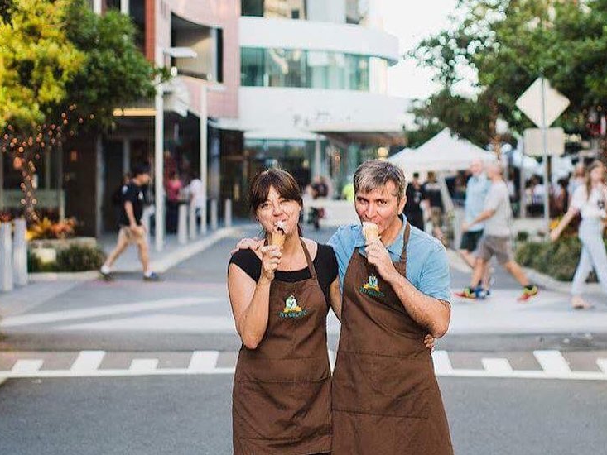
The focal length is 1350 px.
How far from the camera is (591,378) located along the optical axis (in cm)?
1087

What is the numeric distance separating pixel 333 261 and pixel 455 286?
15683 millimetres

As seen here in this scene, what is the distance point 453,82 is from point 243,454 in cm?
3806

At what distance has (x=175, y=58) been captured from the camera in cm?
5582

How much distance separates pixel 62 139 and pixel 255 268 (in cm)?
2329

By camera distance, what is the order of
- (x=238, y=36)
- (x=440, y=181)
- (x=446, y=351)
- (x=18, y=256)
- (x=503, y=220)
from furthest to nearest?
(x=238, y=36) → (x=440, y=181) → (x=18, y=256) → (x=503, y=220) → (x=446, y=351)

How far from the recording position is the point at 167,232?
135ft

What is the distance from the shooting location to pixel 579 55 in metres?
23.3

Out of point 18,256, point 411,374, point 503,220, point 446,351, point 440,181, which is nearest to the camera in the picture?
point 411,374

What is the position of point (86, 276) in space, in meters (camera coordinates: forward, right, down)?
(21.38, -3.42, 0.78)

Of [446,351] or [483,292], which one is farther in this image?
[483,292]

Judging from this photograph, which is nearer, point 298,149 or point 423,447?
point 423,447

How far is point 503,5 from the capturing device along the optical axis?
39.3 meters

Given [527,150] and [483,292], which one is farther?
[527,150]

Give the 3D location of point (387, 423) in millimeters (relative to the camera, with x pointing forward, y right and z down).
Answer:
(4716, 296, 686)

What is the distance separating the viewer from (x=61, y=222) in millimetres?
26844

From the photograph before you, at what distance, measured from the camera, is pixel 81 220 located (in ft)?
128

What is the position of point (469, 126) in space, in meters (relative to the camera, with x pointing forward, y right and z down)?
(42.56, 5.24, -3.18)

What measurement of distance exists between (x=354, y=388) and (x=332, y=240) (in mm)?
610

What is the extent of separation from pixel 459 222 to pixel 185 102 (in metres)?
8.69

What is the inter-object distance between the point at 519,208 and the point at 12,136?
24255 mm

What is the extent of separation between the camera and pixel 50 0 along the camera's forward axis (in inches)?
438

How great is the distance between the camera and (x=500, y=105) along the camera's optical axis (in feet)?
132
